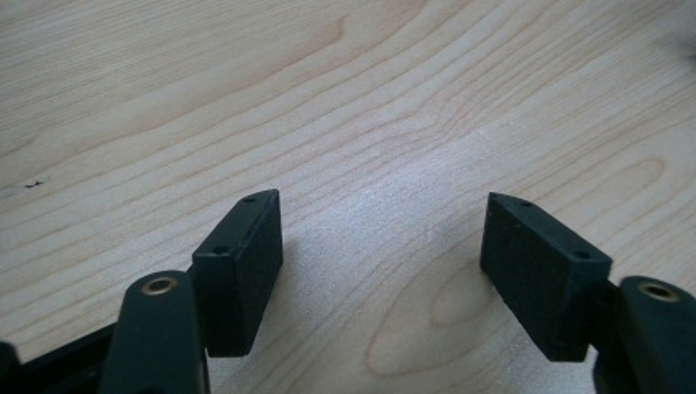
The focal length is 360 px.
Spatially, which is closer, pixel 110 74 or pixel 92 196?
pixel 92 196

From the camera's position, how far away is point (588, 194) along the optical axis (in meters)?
0.118

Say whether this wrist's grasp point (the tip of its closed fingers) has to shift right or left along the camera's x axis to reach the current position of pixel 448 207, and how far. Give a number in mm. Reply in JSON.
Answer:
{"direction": "right", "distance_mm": 22}

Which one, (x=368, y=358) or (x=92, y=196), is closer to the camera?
(x=368, y=358)

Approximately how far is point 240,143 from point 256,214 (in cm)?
5.6

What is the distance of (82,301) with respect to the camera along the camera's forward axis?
0.100 m

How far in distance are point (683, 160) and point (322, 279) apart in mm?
133

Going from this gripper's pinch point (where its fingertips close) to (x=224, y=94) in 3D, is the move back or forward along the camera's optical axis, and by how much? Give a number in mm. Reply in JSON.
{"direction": "forward", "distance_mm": 27}

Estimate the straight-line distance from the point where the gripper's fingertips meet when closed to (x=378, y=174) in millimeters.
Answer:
16

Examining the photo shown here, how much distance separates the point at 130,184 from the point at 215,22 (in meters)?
0.088

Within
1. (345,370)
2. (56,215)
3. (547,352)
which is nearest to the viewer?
(547,352)

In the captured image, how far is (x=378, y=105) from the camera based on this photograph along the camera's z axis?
0.136 m

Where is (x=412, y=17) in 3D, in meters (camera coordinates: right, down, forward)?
(0.031, -0.084, 0.165)

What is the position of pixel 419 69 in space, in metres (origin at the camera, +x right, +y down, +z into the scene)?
(0.030, -0.052, 0.147)

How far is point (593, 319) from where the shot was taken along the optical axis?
65mm

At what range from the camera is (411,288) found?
10.2 cm

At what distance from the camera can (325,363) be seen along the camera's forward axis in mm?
93

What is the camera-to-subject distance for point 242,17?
16.4cm

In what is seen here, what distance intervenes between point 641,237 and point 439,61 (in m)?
0.096

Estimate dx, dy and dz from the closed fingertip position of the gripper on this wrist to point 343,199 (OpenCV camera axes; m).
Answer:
(-0.012, -0.006, 0.004)

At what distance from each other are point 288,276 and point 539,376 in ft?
0.237

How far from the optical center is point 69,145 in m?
0.126

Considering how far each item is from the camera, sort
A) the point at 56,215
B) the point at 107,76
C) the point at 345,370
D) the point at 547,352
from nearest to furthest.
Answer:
the point at 547,352 < the point at 345,370 < the point at 56,215 < the point at 107,76

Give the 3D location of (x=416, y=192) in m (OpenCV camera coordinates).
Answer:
(0.023, -0.001, 0.117)

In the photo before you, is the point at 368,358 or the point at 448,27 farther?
the point at 448,27

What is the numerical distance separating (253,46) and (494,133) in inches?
4.18

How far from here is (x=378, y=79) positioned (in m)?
0.144
